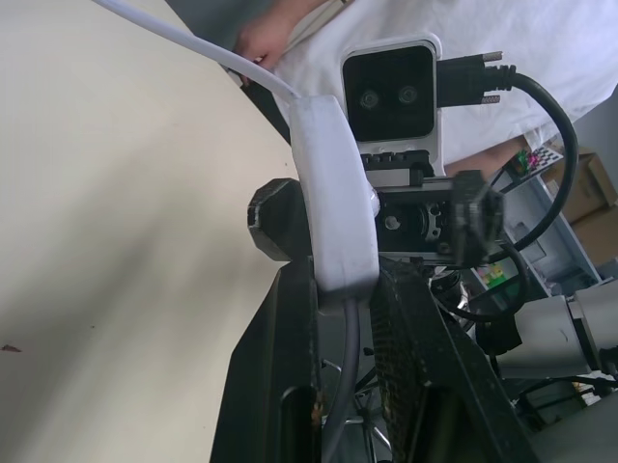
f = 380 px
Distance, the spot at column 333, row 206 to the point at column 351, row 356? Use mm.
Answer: 32
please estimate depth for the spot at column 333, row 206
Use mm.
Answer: 85
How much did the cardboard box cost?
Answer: I can't tell the box's cost from the photo.
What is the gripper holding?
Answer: A white plastic block with a cable
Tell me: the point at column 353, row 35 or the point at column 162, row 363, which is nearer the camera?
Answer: point at column 162, row 363
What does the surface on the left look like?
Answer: It is a plain, pale cream surface with a soft shadow across it.
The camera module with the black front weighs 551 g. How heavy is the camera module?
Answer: The camera module weighs 551 g.
